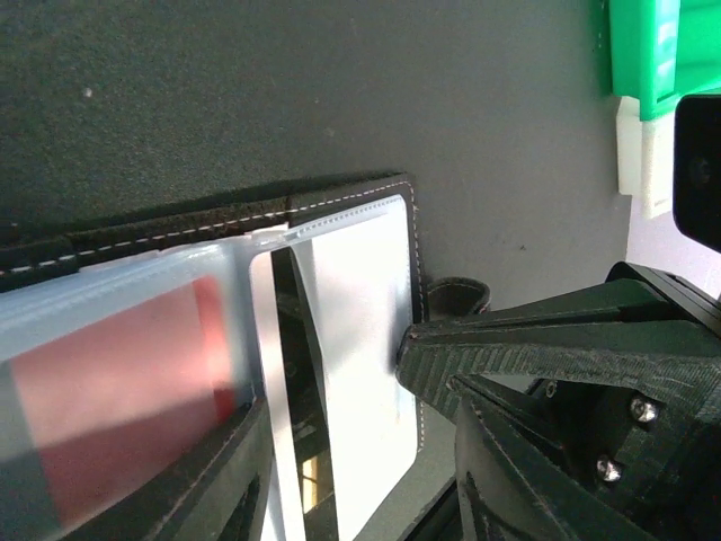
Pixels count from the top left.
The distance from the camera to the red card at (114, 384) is 6.8 cm.
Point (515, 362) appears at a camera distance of 11.8 cm.
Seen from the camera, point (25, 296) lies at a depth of 6.0 cm.
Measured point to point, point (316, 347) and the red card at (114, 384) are 4.5 cm apart.
